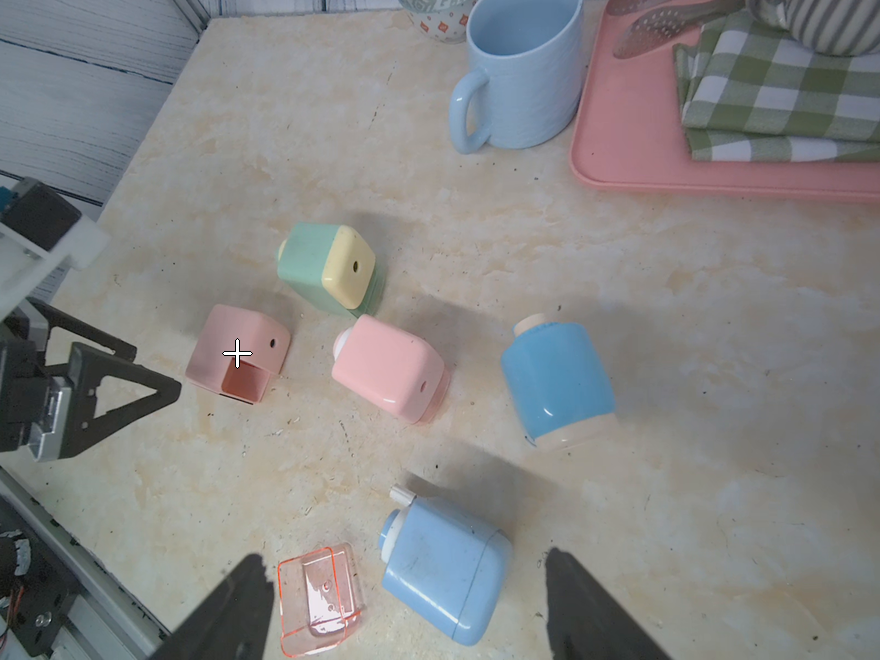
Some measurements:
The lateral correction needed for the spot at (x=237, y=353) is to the left.
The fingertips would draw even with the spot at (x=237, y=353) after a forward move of 0.230 m.
